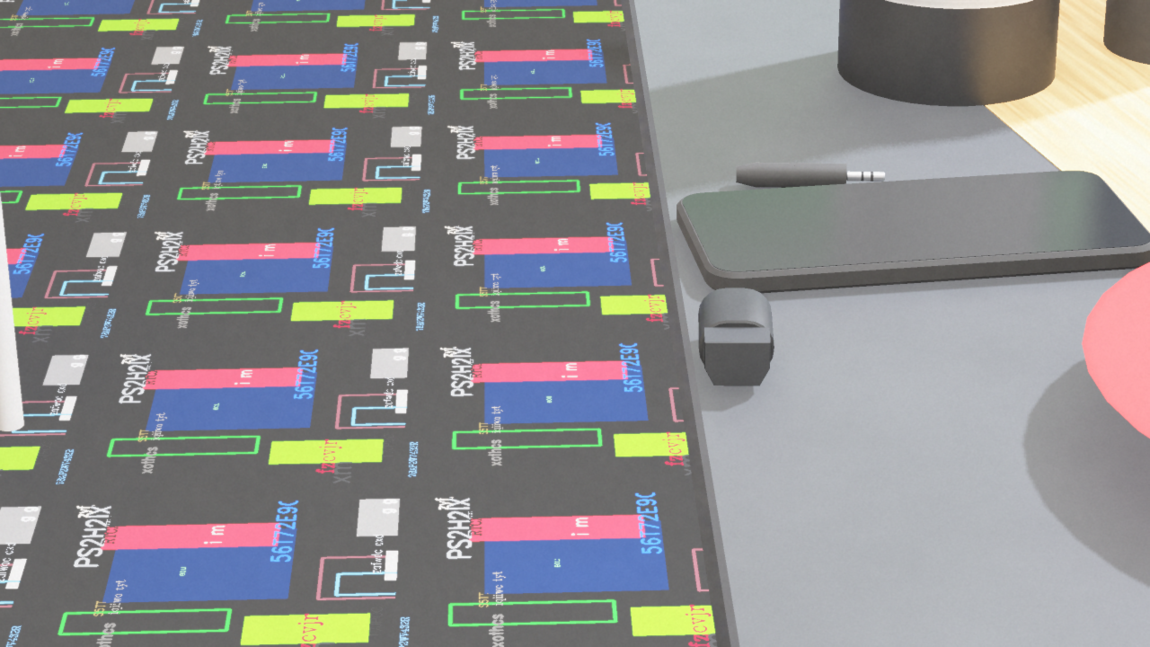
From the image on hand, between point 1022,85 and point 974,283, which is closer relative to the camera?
point 974,283

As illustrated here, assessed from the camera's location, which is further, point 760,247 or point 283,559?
point 283,559

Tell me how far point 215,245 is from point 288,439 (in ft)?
1.73

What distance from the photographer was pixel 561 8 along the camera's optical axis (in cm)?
404.9

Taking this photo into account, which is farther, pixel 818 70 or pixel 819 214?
pixel 818 70

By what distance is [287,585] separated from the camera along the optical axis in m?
2.50

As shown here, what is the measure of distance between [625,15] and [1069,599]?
57.1cm

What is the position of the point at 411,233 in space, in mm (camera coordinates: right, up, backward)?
(-194, 108, -3264)

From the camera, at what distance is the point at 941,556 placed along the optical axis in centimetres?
74.9

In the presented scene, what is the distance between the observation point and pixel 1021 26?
3.504 ft

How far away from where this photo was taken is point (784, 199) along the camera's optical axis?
0.96 meters

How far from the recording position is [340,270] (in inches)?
124.61

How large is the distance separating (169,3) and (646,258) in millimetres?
1204

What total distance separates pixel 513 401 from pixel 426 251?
16.45 inches

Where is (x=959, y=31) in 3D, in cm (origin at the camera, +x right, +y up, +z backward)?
(14.9, 11.3, -106.2)

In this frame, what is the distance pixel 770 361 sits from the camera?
0.85 metres

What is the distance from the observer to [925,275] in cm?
91.5

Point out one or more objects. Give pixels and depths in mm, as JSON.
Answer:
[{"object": "phone", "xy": [911, 231], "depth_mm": 937}]
